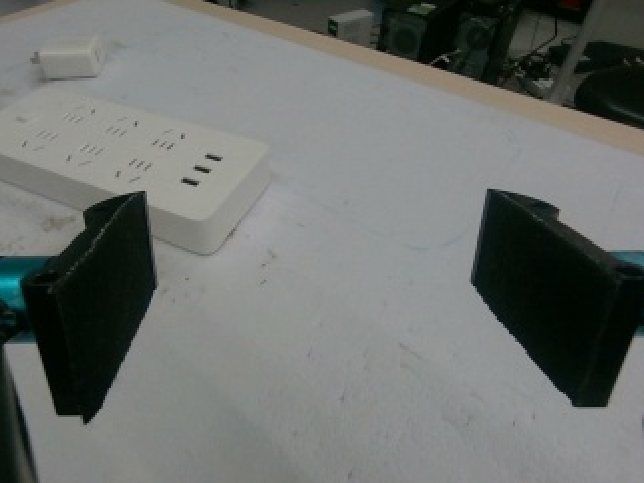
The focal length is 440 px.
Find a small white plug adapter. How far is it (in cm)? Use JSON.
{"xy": [71, 55], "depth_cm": 42.3}
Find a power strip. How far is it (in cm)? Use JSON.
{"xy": [79, 147], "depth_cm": 29.9}
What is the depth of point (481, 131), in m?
0.353
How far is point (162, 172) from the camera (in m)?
0.277
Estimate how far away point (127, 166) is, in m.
0.283
